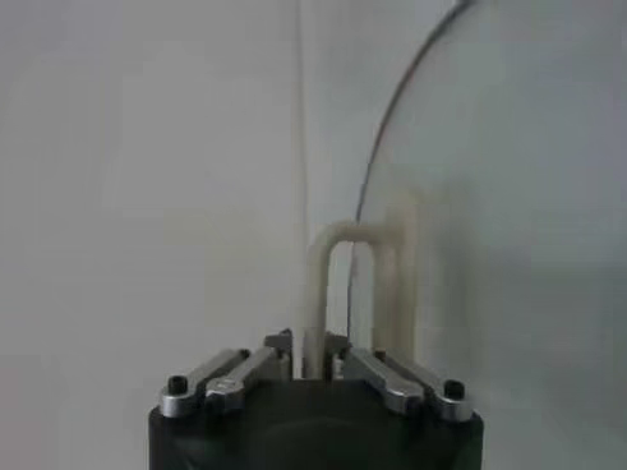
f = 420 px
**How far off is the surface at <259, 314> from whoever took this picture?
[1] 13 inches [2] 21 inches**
2

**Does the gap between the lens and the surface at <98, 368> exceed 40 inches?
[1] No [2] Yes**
1

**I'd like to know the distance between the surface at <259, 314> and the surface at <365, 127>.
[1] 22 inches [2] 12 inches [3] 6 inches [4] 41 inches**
2

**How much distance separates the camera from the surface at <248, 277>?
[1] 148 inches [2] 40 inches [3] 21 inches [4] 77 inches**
3

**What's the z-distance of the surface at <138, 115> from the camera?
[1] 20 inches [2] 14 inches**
1

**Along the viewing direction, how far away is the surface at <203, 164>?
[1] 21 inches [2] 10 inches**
1

